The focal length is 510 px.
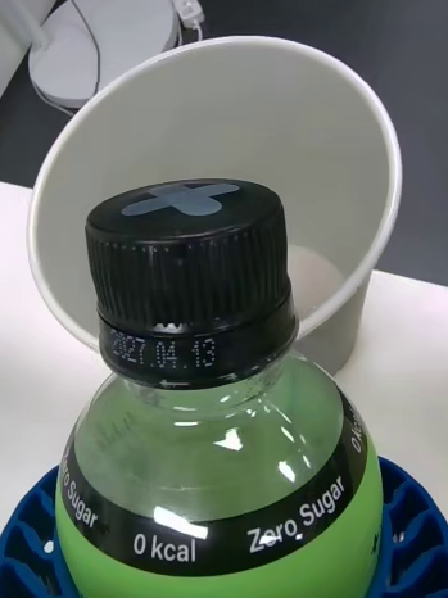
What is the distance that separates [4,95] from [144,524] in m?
2.039

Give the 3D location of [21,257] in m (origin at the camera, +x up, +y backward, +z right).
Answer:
(0.048, -0.580, -0.233)

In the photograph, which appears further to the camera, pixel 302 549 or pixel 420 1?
pixel 420 1

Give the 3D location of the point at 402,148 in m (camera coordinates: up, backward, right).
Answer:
(0.395, -1.304, 0.467)

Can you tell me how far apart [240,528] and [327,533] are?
17 mm

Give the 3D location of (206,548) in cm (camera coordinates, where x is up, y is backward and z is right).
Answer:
(-4.4, -9.0, -0.3)

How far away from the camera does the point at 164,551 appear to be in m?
0.091

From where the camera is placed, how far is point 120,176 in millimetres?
353

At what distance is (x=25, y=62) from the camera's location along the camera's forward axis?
184.1 centimetres

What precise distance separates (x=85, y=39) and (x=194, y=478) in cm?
196.4

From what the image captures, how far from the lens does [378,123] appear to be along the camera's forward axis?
10.08 inches

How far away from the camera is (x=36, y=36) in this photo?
5.785ft

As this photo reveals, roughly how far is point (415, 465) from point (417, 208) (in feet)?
3.146

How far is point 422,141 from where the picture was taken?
1.294 m

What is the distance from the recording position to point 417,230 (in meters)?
1.206

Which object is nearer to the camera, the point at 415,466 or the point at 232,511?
the point at 232,511

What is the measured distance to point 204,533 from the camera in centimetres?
9.1

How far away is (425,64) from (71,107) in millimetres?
1121

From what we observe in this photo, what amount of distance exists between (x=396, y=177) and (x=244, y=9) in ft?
5.538

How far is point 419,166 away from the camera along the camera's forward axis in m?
1.271

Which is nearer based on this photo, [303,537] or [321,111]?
[303,537]

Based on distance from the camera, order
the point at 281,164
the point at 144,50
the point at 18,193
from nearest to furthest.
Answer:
the point at 281,164 → the point at 18,193 → the point at 144,50

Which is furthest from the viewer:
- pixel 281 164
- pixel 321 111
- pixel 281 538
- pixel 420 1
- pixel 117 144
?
pixel 420 1
